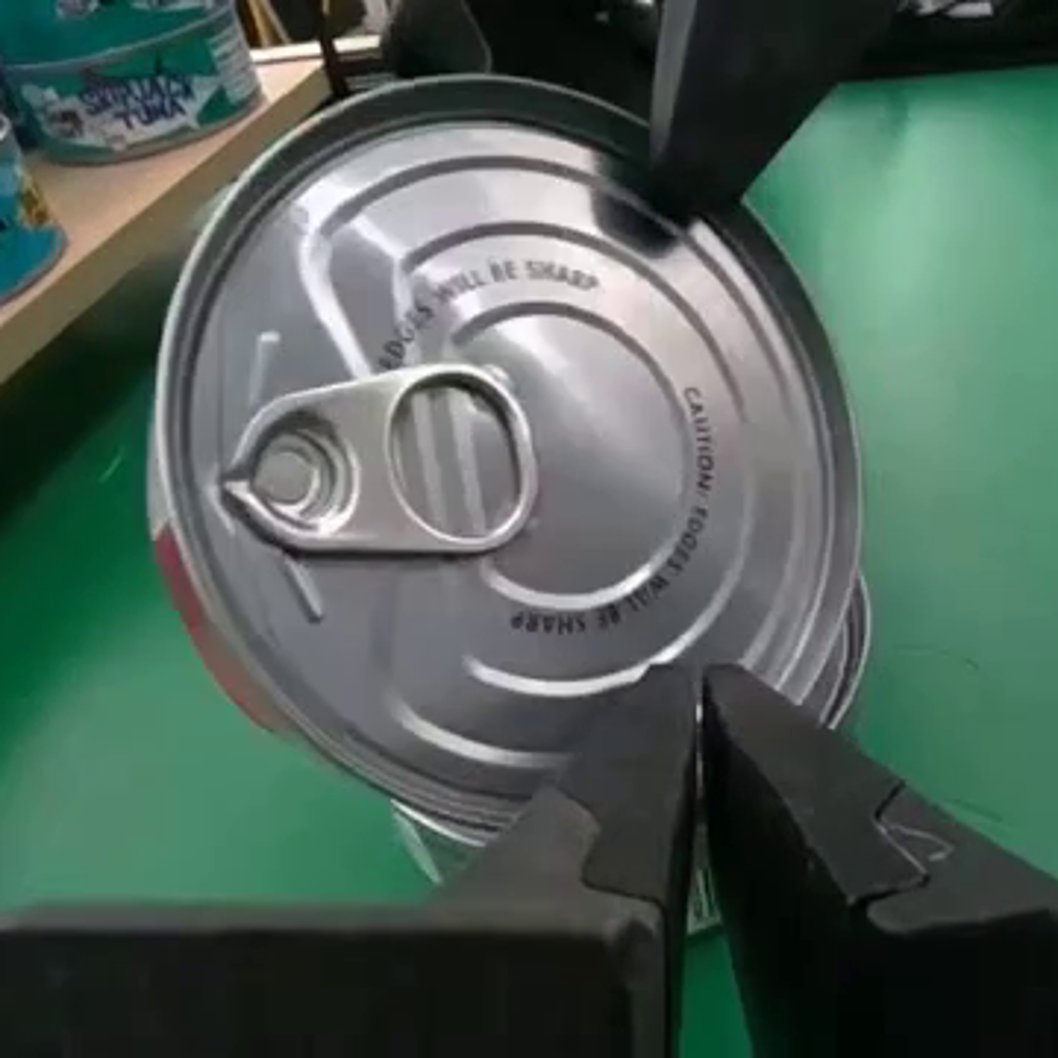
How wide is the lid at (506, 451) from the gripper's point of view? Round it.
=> The true width of the lid at (506, 451) is 9 centimeters.
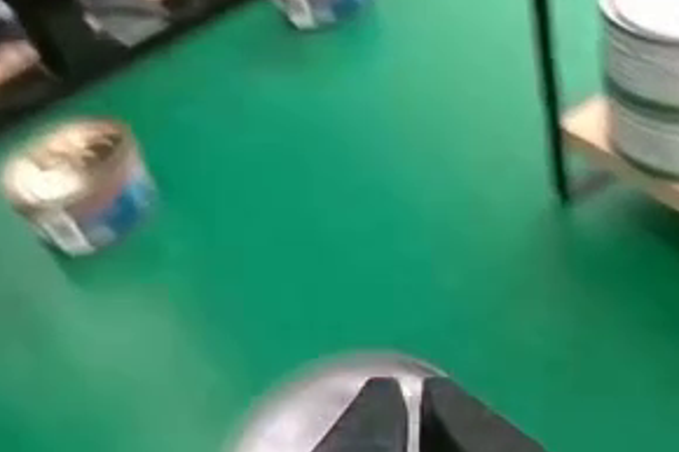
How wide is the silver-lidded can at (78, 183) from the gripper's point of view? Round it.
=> The true width of the silver-lidded can at (78, 183) is 8 centimeters.
